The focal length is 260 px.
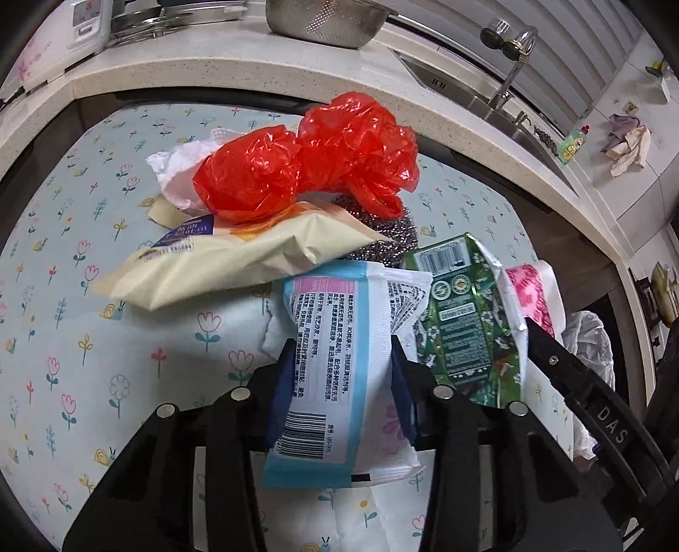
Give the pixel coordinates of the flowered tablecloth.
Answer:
(85,339)

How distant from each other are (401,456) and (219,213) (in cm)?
15.8

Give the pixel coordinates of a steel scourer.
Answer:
[397,244]

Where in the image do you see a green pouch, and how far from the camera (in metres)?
(462, 331), 0.133 metres

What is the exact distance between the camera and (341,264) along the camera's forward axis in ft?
0.47

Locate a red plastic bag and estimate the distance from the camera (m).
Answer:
(314, 157), 0.130 m

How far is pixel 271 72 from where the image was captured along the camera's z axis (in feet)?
0.74

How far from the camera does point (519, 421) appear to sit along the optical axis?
5.7 centimetres

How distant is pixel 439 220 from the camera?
0.840 ft

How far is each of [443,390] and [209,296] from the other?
14.0 centimetres

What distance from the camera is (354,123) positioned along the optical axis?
0.12m

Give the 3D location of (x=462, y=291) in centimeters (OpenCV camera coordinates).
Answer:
(7.2, 0.9, 14.1)

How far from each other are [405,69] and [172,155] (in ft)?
1.56

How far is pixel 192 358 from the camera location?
128mm

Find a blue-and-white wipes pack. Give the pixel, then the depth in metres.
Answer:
[339,361], 0.108 metres

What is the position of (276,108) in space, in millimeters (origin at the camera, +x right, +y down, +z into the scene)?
(-82, -212, 276)

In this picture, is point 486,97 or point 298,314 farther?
point 486,97

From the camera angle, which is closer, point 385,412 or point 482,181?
point 385,412

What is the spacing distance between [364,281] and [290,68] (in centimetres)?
26.3

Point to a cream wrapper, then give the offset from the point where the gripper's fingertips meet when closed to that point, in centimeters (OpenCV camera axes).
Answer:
(229, 263), offset (-4.6, -4.0, -2.8)

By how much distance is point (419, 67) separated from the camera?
562 millimetres

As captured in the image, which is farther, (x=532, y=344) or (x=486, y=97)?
(x=486, y=97)

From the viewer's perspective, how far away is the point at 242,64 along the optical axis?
21.0cm
